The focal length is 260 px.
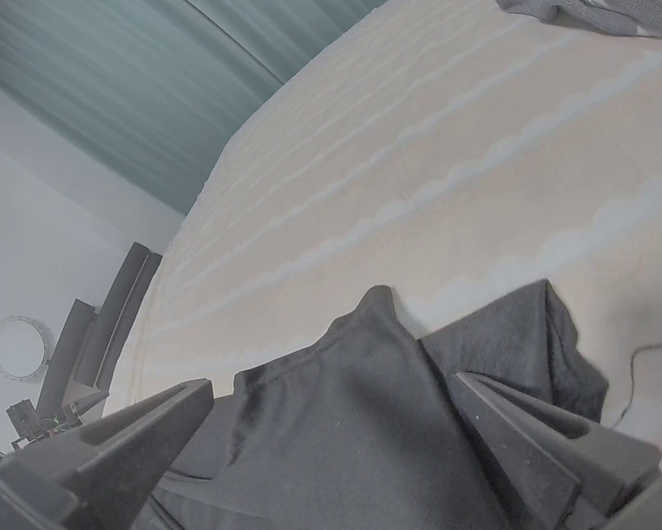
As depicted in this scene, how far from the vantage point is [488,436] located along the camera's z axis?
0.068m

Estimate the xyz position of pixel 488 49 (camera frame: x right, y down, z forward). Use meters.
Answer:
(0.153, -0.204, 0.181)

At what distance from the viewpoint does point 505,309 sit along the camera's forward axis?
0.095 m

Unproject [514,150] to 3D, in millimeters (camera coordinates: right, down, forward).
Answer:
(111, -67, 130)

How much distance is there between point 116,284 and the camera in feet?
5.467

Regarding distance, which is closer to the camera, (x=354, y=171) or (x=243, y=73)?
(x=354, y=171)

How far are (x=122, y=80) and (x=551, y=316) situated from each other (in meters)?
2.216

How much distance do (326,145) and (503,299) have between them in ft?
0.921

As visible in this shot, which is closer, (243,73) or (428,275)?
(428,275)

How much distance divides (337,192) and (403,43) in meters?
0.306

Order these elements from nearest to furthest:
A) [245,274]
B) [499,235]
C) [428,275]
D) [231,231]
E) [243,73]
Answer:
[499,235]
[428,275]
[245,274]
[231,231]
[243,73]

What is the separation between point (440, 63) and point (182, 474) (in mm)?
493

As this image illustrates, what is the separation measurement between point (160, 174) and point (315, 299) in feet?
7.863

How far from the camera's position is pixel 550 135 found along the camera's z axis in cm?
11.5

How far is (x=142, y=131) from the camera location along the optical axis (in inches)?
61.36

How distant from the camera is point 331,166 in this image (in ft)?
0.903

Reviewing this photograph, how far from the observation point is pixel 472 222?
13.4cm

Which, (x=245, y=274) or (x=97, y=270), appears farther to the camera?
(x=97, y=270)

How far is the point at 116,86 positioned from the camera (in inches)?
48.35

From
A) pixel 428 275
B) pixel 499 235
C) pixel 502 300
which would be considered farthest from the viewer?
pixel 428 275

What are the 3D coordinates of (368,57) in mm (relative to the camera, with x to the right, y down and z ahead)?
(71, -377, 396)

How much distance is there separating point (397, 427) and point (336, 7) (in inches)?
56.53

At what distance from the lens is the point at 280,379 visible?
174mm
